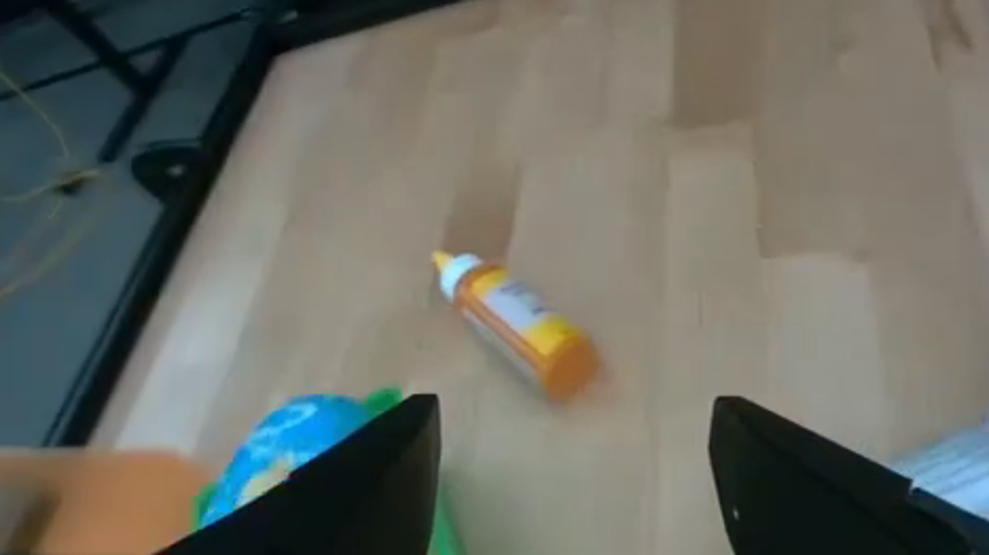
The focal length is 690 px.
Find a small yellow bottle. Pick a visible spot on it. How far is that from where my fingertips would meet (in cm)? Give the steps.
Where the fingertips would meet: at (573, 428), depth ~ 11.0 cm
Small yellow bottle: at (515, 327), depth ~ 33.0 cm
Ahead = object depth - fingertip depth = 33.0 - 11.0 = 22.0 cm
Right of the fingertips ~ -0.7 cm
Down from the fingertips ~ -1.0 cm
Distance = sqrt(ahead**2 + right**2 + down**2) = sqrt(22.0**2 + (-0.7)**2 + (-1.0)**2) = 22.0 cm
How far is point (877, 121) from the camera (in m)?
0.358
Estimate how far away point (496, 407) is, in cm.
35.1
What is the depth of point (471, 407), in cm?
35.6
